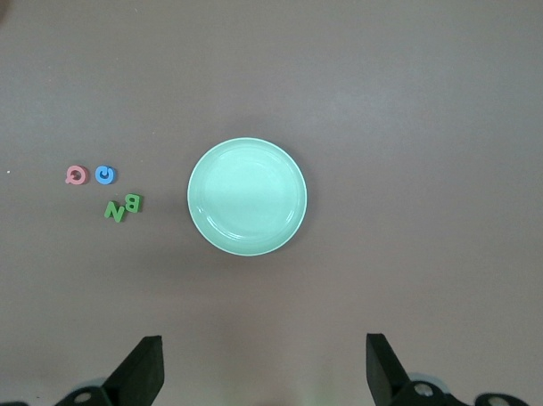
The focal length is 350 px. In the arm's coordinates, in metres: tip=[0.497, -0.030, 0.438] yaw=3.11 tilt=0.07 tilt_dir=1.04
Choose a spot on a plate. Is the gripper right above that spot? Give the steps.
Plate: at (246, 184)
Where the gripper would land: (287, 204)
Gap right in the picture ~ -0.069 m
Gap up in the picture ~ 0.034 m
Picture right, in the arm's axes = (cos(yaw), sin(yaw)) = (cos(3.11), sin(3.11)) = (-1.000, 0.032)
Picture up, in the arm's axes = (-sin(yaw), cos(yaw)) = (-0.032, -1.000)
Move = gap right * picture right + gap up * picture up = -0.069 * (-1.000, 0.032) + 0.034 * (-0.032, -1.000) = (0.068, -0.036) m
New position = tip + move = (0.497, -0.030) + (0.068, -0.036) = (0.565, -0.066) m
Distance to move = sqrt(0.068**2 + (-0.036)**2) = 0.077 m
Lined up (within 0.02 m)? 0.077 >= 0.02, so no
